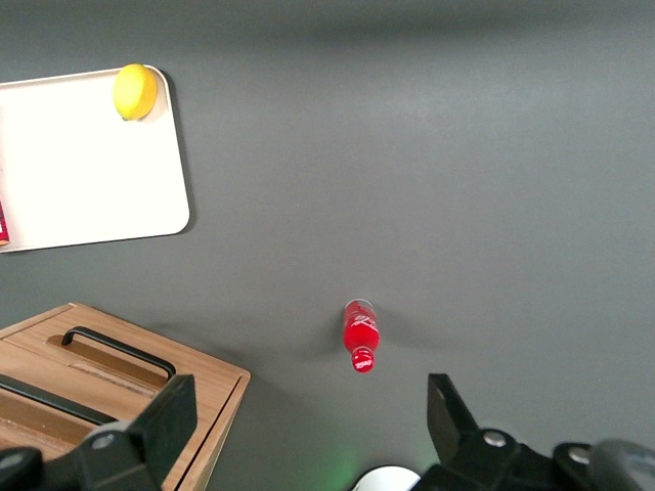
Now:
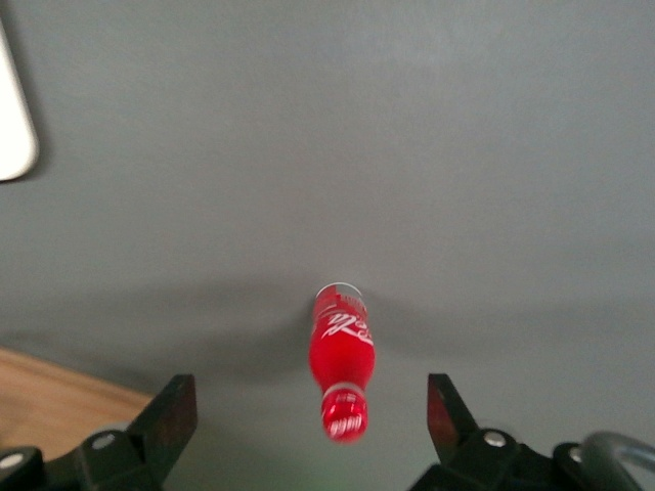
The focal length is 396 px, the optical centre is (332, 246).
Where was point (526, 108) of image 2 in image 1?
[472, 200]
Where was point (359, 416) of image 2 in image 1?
[370, 360]
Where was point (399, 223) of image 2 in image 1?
[396, 264]
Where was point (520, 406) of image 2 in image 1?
[473, 383]
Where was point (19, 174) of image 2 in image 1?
[179, 231]
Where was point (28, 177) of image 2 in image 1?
[182, 232]
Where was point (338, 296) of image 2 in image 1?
[359, 306]
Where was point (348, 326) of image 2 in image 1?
[365, 321]
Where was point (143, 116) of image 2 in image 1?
[250, 199]
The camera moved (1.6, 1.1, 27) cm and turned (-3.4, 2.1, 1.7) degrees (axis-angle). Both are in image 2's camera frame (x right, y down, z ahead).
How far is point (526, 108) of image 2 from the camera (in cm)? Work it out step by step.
In image 1: (472, 200)
Lens distortion: small
With the camera's turn undone = (472, 200) rotated by (3.4, -2.1, -1.7) degrees = (455, 173)
Disparity in x = 455 - 526 = -71 px
Pixels from centre = 455 - 332 = 123 px
Depth = (focal length * move right - pixels from centre * move ahead) / disparity = (396 * 1.6 - 123 * 27) / (-71) = (633.6 - 3321) / (-71) = -2687.4 / (-71) = 37.9 cm
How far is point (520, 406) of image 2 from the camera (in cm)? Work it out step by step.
In image 1: (473, 383)
Lens distortion: small
With the camera's turn undone = (473, 383) rotated by (3.4, -2.1, -1.7) degrees = (458, 352)
Disparity in x = 458 - 520 = -62 px
Pixels from centre = 458 - 332 = 126 px
Depth = (focal length * move right - pixels from centre * move ahead) / disparity = (396 * 1.6 - 126 * 27) / (-62) = (633.6 - 3402) / (-62) = -2768.4 / (-62) = 44.7 cm
